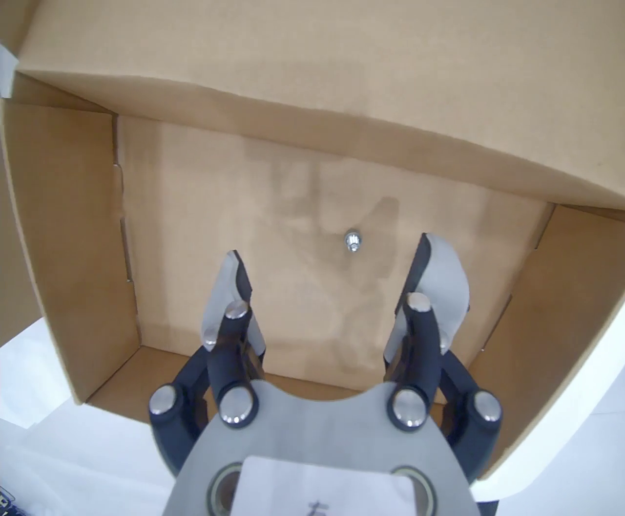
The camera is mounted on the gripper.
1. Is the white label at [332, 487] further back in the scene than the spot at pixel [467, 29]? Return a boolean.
false
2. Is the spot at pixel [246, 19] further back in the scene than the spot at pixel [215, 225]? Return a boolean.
false
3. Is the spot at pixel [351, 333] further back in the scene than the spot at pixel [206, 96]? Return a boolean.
true
